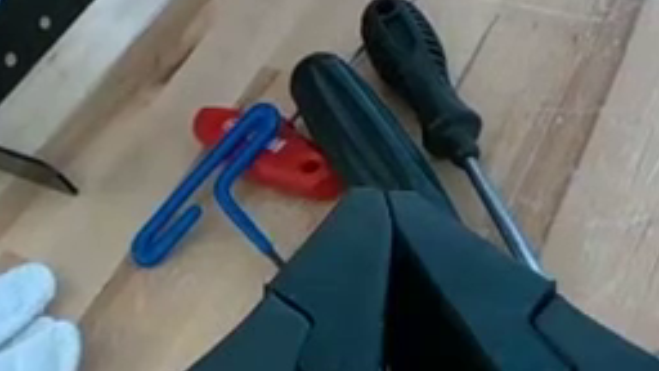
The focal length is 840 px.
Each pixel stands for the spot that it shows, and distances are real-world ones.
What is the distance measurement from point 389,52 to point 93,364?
0.162m

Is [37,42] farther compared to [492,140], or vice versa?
[37,42]

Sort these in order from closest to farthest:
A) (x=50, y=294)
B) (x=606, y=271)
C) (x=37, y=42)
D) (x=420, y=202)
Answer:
(x=420, y=202), (x=606, y=271), (x=50, y=294), (x=37, y=42)

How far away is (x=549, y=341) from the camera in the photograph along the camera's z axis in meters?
0.068

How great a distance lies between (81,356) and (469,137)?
0.162 meters

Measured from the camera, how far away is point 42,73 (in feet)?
1.435

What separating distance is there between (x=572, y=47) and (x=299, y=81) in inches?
4.33

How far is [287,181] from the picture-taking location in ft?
1.051

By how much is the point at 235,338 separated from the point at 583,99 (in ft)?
0.888

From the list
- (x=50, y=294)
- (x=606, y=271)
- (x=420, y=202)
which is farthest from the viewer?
(x=50, y=294)

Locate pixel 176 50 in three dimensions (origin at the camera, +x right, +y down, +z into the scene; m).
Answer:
(-0.078, -0.068, 0.415)

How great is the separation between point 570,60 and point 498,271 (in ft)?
0.873

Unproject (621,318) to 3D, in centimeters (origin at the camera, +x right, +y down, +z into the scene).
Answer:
(8.7, 3.9, 25.8)

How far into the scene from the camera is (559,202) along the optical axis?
0.951 feet

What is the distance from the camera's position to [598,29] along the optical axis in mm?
334

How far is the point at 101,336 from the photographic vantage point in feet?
1.027

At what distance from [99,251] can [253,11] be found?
0.481 feet

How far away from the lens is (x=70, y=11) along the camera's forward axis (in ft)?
1.316

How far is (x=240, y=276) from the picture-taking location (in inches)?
12.26

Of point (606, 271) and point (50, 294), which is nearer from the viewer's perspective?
point (606, 271)

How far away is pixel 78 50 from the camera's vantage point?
44.2cm

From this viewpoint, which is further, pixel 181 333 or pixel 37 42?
pixel 37 42

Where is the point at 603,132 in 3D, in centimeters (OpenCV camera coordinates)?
(9.8, -1.9, 30.3)
